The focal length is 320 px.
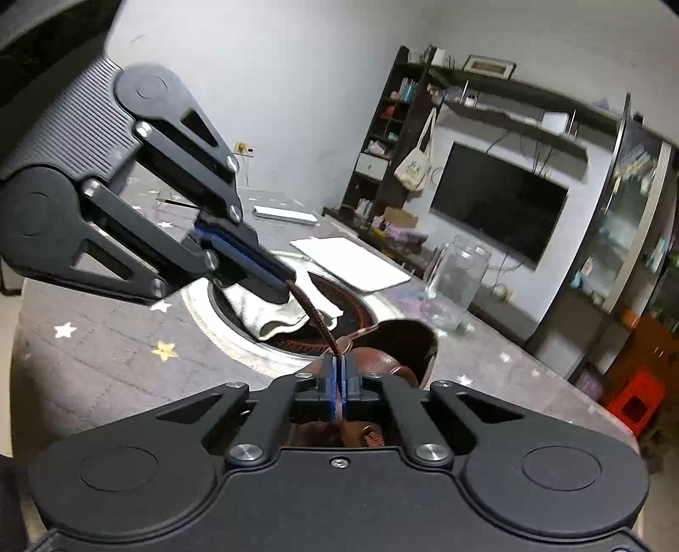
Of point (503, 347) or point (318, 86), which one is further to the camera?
point (318, 86)

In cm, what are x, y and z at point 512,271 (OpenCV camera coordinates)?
(134.5, -7.3, 221.7)

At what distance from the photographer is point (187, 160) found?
0.15 metres

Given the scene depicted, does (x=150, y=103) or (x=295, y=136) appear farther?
(x=295, y=136)

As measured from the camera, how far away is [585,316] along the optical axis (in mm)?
1718

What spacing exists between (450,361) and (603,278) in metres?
1.76

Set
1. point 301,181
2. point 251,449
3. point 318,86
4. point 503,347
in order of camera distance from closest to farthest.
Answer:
point 251,449 < point 503,347 < point 318,86 < point 301,181

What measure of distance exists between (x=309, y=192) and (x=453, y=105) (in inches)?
57.90

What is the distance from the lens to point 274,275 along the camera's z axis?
198 mm

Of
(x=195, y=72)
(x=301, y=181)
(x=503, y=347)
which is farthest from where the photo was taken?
(x=301, y=181)

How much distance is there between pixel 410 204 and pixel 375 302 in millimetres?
2472

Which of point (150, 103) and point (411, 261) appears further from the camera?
point (411, 261)

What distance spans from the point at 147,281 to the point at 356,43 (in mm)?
2777

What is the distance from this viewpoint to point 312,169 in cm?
254.5

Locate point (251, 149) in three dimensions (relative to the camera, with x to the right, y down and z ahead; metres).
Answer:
(-0.657, -0.967, 2.126)

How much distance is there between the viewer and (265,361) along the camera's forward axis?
1.083ft

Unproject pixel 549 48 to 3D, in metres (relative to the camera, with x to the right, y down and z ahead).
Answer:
(1.682, -1.871, 1.581)

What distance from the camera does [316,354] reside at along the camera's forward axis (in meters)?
0.37

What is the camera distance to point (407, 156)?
2.58m

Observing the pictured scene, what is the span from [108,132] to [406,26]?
3194mm

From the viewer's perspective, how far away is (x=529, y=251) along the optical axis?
2.09 m

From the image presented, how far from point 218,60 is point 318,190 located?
4.656 feet

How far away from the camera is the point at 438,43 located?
2281 millimetres
